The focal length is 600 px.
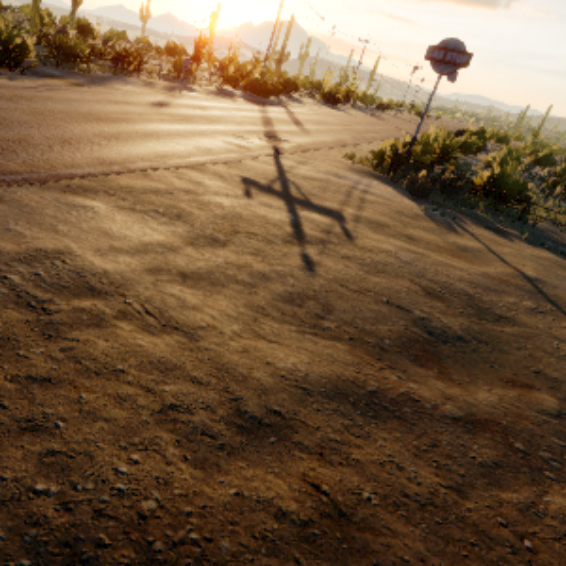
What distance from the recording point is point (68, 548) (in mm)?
3079

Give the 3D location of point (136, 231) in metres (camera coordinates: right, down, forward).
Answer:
(-2.21, -0.76, 9.09)

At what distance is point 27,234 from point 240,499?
196 inches

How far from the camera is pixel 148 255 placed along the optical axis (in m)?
8.21

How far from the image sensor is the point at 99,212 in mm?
9361

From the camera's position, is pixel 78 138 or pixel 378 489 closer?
pixel 378 489

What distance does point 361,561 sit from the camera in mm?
4005

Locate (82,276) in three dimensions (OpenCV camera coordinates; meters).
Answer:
(-2.29, -0.08, 6.72)

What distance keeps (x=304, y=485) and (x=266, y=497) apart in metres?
0.43

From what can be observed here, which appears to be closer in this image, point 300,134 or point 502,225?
point 502,225

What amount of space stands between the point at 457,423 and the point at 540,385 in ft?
8.45

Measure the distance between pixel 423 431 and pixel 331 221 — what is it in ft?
27.3

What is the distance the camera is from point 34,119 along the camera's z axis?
47.9 feet

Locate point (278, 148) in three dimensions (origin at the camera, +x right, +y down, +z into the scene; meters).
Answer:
(-0.37, -4.57, 22.91)

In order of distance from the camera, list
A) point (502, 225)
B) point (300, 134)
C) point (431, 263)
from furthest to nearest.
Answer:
point (300, 134) → point (502, 225) → point (431, 263)

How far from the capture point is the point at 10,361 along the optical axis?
4.65 metres

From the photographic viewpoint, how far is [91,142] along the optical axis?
13876 mm

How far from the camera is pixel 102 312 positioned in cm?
605

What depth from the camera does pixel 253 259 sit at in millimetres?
9602

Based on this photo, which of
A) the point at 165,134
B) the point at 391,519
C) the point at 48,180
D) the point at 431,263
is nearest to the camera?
the point at 391,519

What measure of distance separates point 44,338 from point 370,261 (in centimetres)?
752

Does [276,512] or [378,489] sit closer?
[276,512]

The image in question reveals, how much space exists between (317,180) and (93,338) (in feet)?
47.3
